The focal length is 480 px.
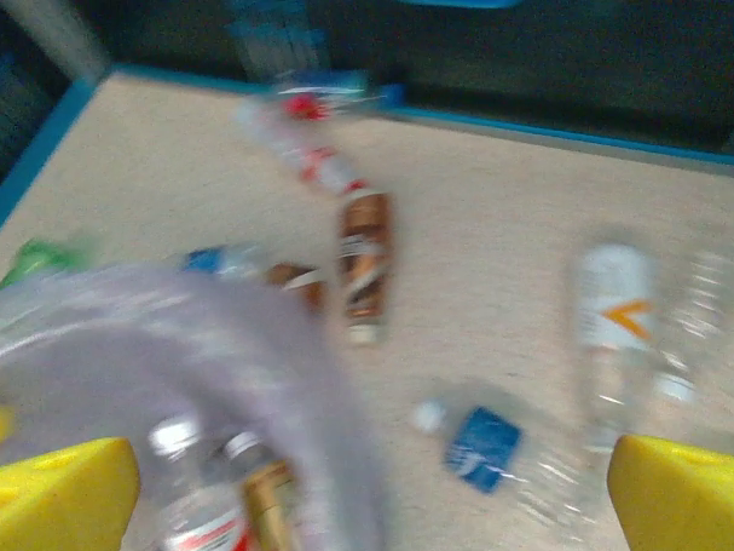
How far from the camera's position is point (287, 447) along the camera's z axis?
19.7 cm

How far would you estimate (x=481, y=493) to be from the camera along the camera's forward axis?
423mm

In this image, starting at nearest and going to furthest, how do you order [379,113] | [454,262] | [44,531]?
[44,531] < [454,262] < [379,113]

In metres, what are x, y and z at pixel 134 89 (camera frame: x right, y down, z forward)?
(-0.362, -0.290, 0.735)

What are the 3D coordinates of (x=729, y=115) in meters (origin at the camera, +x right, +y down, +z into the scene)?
(0.382, -0.168, 0.499)

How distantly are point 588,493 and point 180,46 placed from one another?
756 mm

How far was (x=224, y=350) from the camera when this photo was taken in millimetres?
212

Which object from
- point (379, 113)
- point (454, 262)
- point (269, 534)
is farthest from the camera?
point (379, 113)

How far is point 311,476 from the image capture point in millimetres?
193

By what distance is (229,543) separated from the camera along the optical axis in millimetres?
335

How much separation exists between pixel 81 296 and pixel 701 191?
58.9cm

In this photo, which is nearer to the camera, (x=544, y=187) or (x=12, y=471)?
(x=12, y=471)

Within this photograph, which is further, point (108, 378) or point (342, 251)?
point (342, 251)

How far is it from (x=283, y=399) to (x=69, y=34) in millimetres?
796

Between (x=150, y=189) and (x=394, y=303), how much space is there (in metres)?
0.377

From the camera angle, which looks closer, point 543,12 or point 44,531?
point 44,531

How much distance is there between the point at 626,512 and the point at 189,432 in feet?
1.049

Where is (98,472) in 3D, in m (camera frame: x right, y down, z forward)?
(-0.047, 0.034, 0.080)

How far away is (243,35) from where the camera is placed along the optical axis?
24.77 inches

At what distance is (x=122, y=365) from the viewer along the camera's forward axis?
265mm

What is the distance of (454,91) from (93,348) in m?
0.506

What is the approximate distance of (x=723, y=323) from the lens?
1.486 feet

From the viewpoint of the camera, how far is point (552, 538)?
0.400 meters
